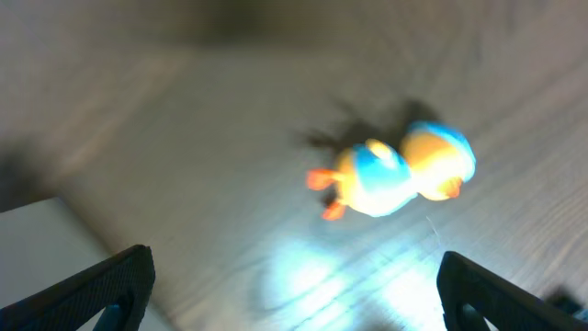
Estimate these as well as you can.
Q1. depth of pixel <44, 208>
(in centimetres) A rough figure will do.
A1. 26 cm

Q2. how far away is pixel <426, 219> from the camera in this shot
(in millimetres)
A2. 269 mm

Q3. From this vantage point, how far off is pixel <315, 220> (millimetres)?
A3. 274 mm

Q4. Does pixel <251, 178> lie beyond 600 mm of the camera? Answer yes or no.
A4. no

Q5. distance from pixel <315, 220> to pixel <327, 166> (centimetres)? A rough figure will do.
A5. 5 cm

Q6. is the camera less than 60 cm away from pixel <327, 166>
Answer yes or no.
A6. yes

